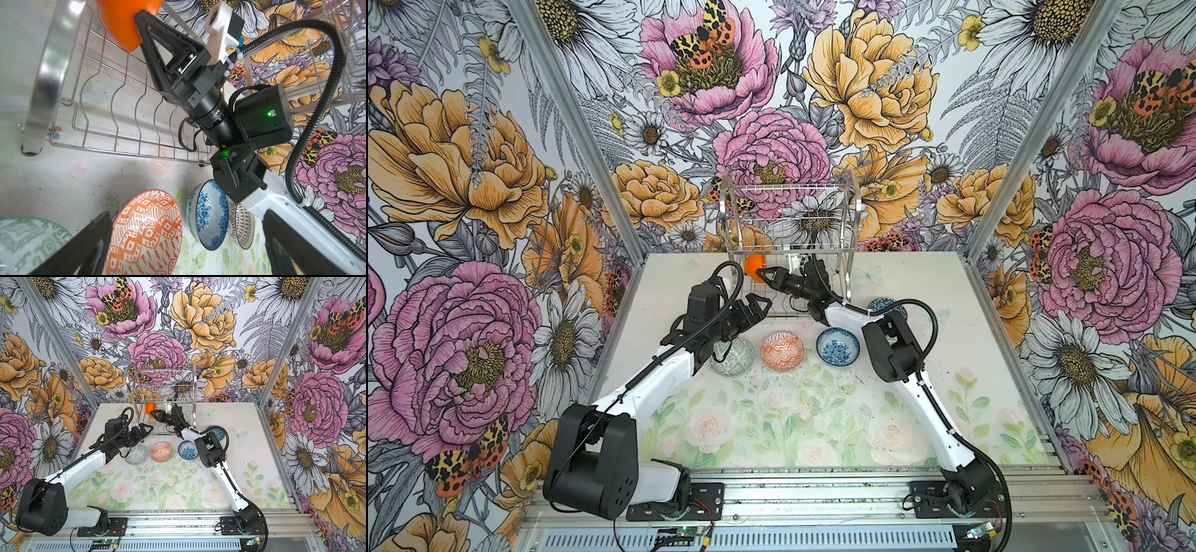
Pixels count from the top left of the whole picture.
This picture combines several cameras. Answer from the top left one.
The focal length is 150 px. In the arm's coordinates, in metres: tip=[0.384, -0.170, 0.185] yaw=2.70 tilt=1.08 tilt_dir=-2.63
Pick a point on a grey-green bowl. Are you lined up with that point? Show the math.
Grey-green bowl: pixel (10, 245)
Where the gripper would land if lowered straight down: (90, 206)
Offset right in the picture ≈ -0.065 m
Offset up in the picture ≈ -0.026 m
Picture right, in the arm's axes = (cos(yaw), sin(yaw)) = (cos(2.70), sin(2.70)) = (-0.904, 0.427)
Picture up, in the arm's axes = (-sin(yaw), cos(yaw)) = (-0.427, -0.904)
Move = offset right × picture right + offset up × picture up = -0.065 × (-0.904, 0.427) + (-0.026) × (-0.427, -0.904) = (0.070, -0.004) m
Goal = tip + move = (0.384, -0.170) + (0.070, -0.004) = (0.454, -0.174) m
Length of the move = √(0.070² + (-0.004)²) = 0.070 m
Lined up (within 0.02 m)? 0.070 ≥ 0.02, so no
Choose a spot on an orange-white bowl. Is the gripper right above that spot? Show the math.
Orange-white bowl: pixel (145, 235)
Where the gripper would land if lowered straight down: (90, 206)
Offset right in the picture ≈ 0.083 m
Offset up in the picture ≈ -0.045 m
Picture right, in the arm's axes = (cos(yaw), sin(yaw)) = (cos(2.70), sin(2.70)) = (-0.904, 0.427)
Picture up, in the arm's axes = (-sin(yaw), cos(yaw)) = (-0.427, -0.904)
Move = offset right × picture right + offset up × picture up = 0.083 × (-0.904, 0.427) + (-0.045) × (-0.427, -0.904) = (-0.056, 0.076) m
Goal = tip + move = (0.384, -0.170) + (-0.056, 0.076) = (0.328, -0.094) m
Length of the move = √((-0.056)² + 0.076²) = 0.094 m
Lined up (within 0.02 m)? 0.094 ≥ 0.02, so no
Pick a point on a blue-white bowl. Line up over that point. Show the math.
Blue-white bowl: pixel (208, 214)
Where the gripper would land if lowered straight down: (90, 206)
Offset right in the picture ≈ 0.245 m
Offset up in the picture ≈ -0.032 m
Picture right, in the arm's axes = (cos(yaw), sin(yaw)) = (cos(2.70), sin(2.70)) = (-0.904, 0.427)
Picture up, in the arm's axes = (-sin(yaw), cos(yaw)) = (-0.427, -0.904)
Move = offset right × picture right + offset up × picture up = 0.245 × (-0.904, 0.427) + (-0.032) × (-0.427, -0.904) = (-0.208, 0.134) m
Goal = tip + move = (0.384, -0.170) + (-0.208, 0.134) = (0.176, -0.036) m
Length of the move = √((-0.208)² + 0.134²) = 0.247 m
Lined up already (within 0.02 m)? 0.247 ≥ 0.02, so no
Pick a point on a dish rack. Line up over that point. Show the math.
Dish rack: pixel (45, 78)
Where the gripper would land if lowered straight down: (90, 206)
Offset right in the picture ≈ -0.078 m
Offset up in the picture ≈ 0.071 m
Picture right, in the arm's axes = (cos(yaw), sin(yaw)) = (cos(2.70), sin(2.70)) = (-0.904, 0.427)
Picture up, in the arm's axes = (-sin(yaw), cos(yaw)) = (-0.427, -0.904)
Move = offset right × picture right + offset up × picture up = -0.078 × (-0.904, 0.427) + 0.071 × (-0.427, -0.904) = (0.040, -0.097) m
Goal = tip + move = (0.384, -0.170) + (0.040, -0.097) = (0.424, -0.267) m
Length of the move = √(0.040² + (-0.097)²) = 0.105 m
Lined up already (within 0.02 m)? 0.105 ≥ 0.02, so no
